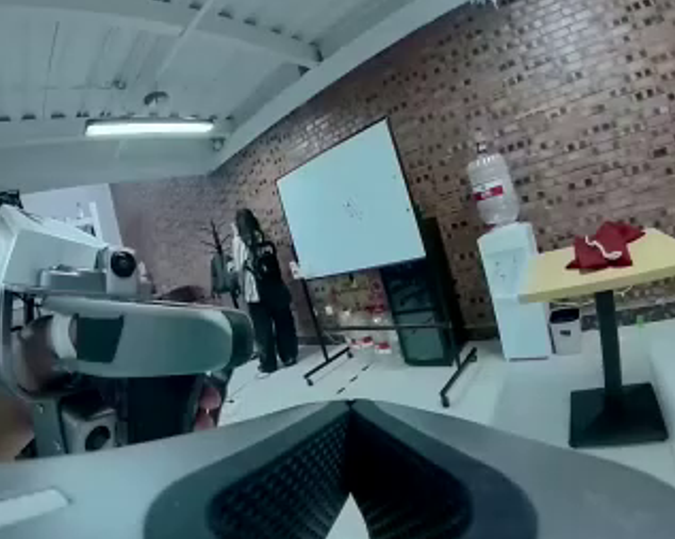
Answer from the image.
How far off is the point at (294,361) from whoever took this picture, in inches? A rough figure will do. 123 in.
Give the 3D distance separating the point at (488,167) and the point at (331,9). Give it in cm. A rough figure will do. 188 cm.
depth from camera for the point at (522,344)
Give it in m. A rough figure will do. 1.86 m.
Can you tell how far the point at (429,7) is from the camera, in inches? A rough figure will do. 77 in.
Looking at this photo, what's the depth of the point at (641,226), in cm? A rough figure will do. 153 cm.
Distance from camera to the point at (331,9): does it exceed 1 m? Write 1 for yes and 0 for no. 1
